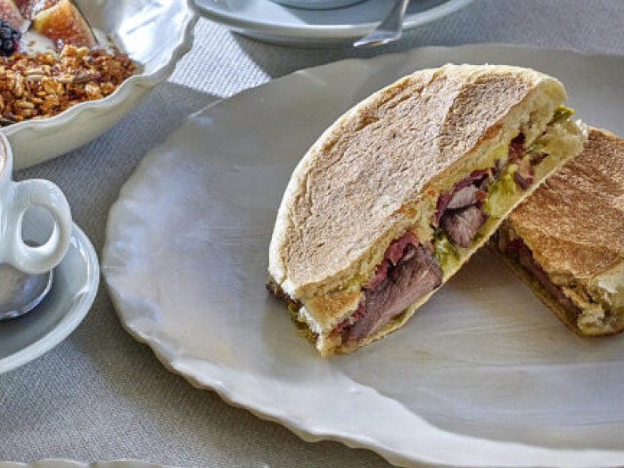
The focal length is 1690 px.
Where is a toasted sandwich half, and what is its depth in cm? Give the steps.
Location: (409, 193)
Opposite edges: (287, 307), (548, 76)
Size in pixels = sqrt((548 - 287)**2 + (307 - 76)**2) = 349 px
Actual size ~ 14.9 cm
Depth = focal length * actual size / size in pixels = 1690 * 14.9 / 349 = 72.2 cm
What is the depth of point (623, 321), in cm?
69.2
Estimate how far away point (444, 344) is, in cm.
67.9
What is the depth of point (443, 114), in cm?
73.1
